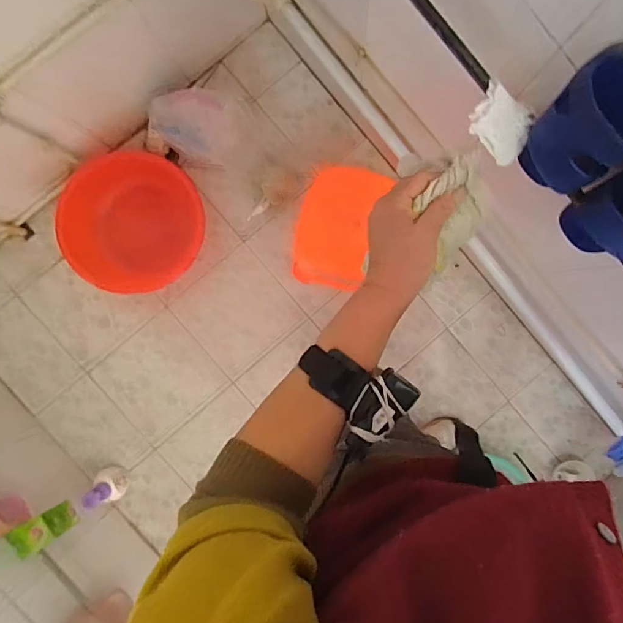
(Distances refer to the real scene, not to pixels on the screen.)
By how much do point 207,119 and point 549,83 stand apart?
0.822 metres

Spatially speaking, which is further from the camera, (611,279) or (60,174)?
(60,174)

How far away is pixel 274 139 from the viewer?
1299 millimetres

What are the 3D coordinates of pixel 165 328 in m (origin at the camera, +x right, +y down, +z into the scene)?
(-0.395, 0.044, 1.323)

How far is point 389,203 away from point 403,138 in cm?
71.0

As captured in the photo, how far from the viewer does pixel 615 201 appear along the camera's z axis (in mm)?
434

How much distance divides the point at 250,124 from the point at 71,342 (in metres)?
0.755

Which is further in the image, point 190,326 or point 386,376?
point 190,326

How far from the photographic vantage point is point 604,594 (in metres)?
0.195

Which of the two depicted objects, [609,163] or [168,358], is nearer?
[609,163]

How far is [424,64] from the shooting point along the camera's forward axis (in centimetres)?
82.9

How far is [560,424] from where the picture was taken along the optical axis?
1.262 m

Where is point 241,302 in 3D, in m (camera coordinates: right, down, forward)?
(-0.187, -0.030, 1.311)

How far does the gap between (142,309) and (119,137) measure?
0.468 metres

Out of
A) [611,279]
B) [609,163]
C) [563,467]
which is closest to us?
[609,163]

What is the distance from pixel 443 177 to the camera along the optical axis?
0.364 meters

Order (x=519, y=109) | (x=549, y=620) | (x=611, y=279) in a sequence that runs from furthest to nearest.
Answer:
(x=611, y=279) > (x=519, y=109) > (x=549, y=620)

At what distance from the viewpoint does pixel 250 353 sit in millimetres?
1307

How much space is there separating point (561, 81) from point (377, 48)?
47.3cm

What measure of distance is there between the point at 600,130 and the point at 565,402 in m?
1.017

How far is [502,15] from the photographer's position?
52.0cm

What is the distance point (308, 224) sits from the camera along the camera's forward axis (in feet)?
3.825

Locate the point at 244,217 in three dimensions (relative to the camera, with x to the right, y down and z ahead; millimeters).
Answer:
(-186, -280, 1344)
